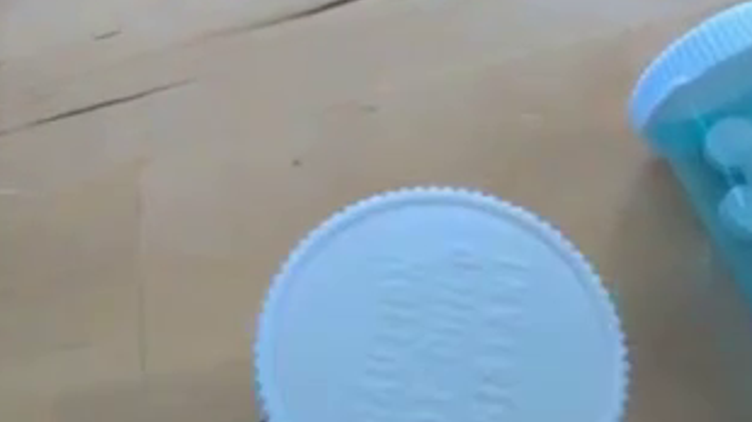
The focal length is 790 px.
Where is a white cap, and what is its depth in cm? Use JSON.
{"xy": [442, 365], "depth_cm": 6.8}
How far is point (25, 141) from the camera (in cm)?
15.7
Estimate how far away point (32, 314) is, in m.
0.142
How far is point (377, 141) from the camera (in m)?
0.137
